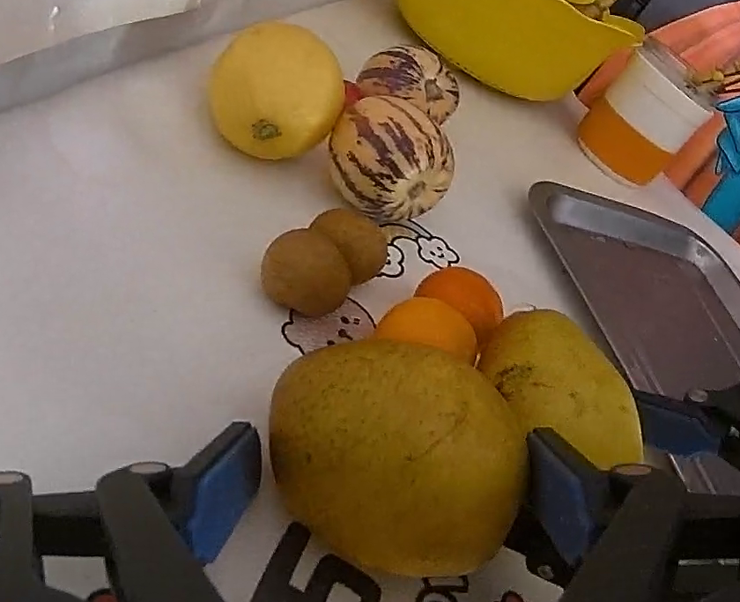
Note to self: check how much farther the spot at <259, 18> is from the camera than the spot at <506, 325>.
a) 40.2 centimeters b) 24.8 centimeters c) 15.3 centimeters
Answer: c
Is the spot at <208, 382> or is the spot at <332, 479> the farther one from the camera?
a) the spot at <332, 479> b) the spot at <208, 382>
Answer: b
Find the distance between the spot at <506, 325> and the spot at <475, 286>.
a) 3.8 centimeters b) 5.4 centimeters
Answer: a
